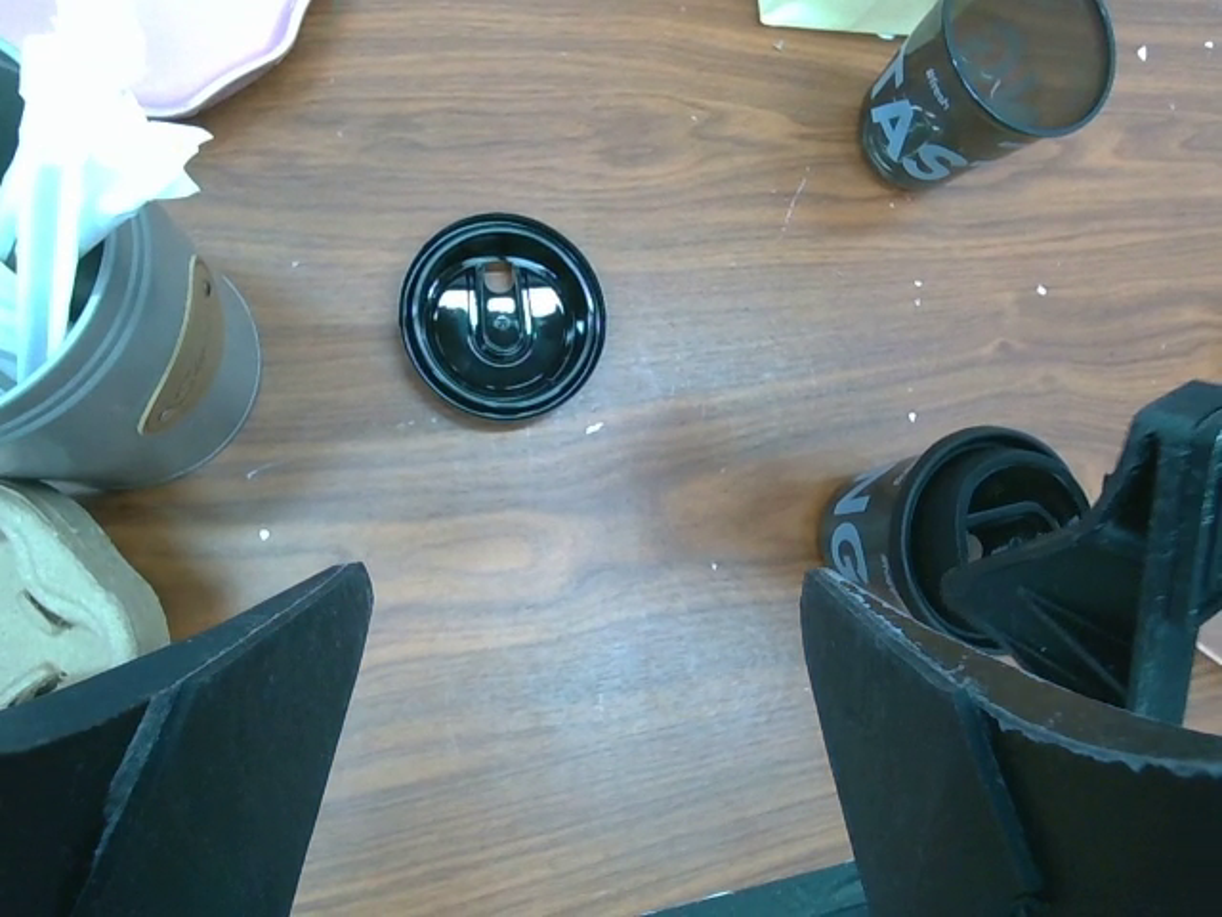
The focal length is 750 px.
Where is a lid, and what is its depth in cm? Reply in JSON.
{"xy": [503, 316], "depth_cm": 33.7}
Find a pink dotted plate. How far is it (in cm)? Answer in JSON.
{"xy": [210, 48], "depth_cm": 31.3}
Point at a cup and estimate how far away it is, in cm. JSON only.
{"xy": [940, 113], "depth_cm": 32.9}
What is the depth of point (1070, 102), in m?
0.34
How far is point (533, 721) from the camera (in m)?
0.34
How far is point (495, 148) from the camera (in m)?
0.35
